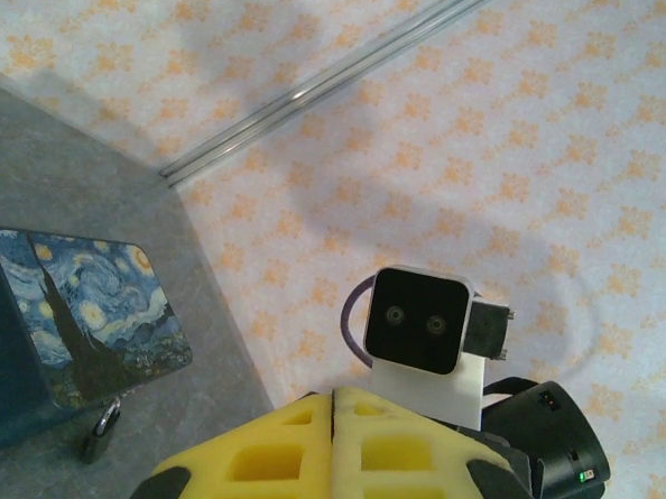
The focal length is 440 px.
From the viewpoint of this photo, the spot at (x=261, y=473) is 7.1 centimetres away.
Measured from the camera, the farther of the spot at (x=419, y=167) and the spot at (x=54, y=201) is the spot at (x=419, y=167).
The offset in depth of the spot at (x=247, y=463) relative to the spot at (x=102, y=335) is -24.8 centimetres.
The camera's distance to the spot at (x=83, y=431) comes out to 35.6 centimetres.
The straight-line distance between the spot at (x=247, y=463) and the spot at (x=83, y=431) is 36.0 centimetres.
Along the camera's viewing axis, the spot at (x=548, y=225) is 71.6 centimetres out.
